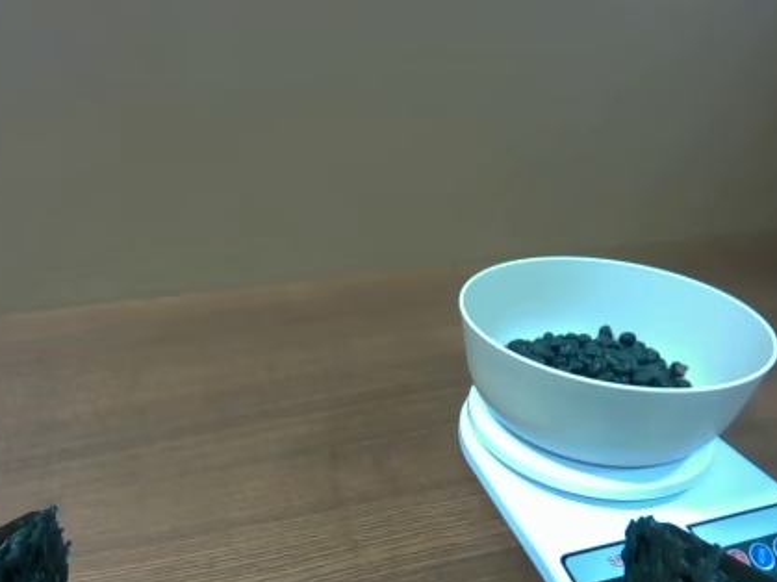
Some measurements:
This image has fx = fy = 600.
> What lateral offset separates the small white scale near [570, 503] from the gripper's fingertips?
Right: 11.0 cm.
> can u tell if the bowl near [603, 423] is left or right of gripper
Right.
> the depth at the small white scale?
~31.3 cm.
